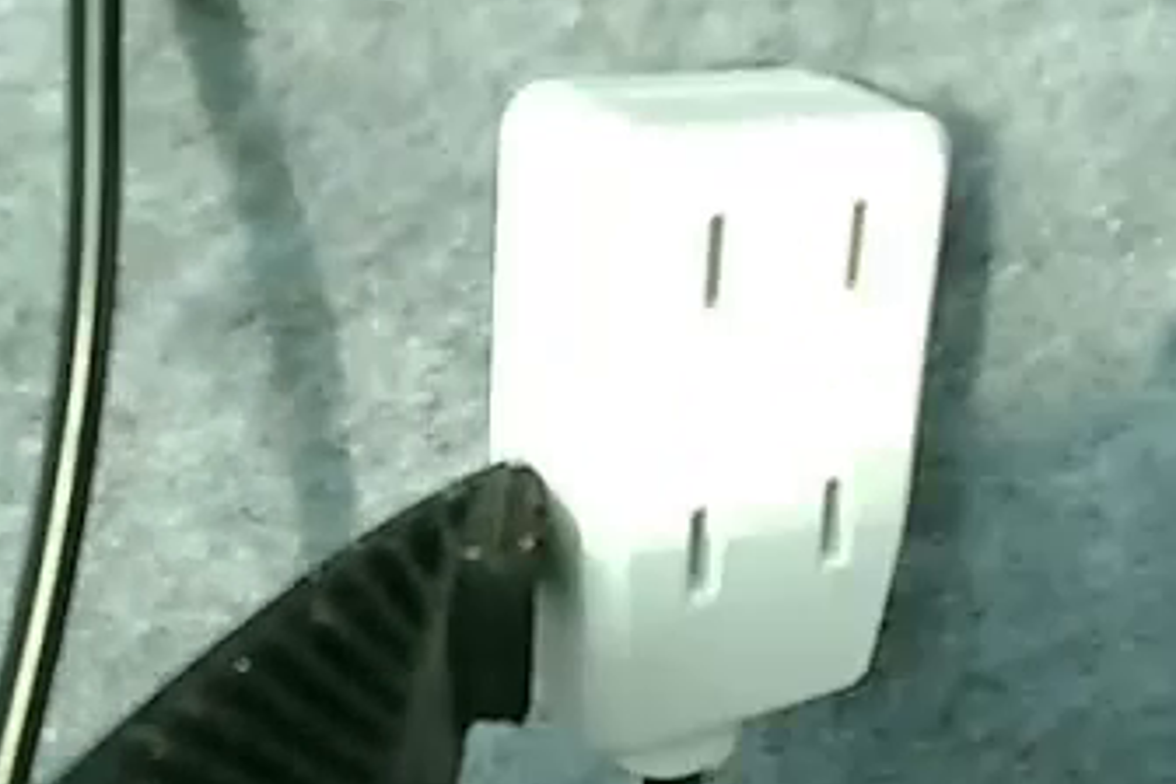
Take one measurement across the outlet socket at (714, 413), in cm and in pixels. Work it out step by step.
Real size ≈ 5.5 cm
Edges: (704, 766), (724, 70)
Size in the image = √((724 − 704)² + (766 − 70)²) = 696 px
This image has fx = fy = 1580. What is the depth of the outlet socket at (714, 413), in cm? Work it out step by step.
Depth = focal length × real size ÷ size in the image = 1580 × 5.5 ÷ 696 = 12.5 cm
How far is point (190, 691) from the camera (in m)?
0.10
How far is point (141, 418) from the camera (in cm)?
14.2
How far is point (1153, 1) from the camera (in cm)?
12.4
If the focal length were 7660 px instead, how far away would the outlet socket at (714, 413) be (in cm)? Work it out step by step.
Depth = focal length × real size ÷ size in the image = 7660 × 5.5 ÷ 696 = 60.5 cm
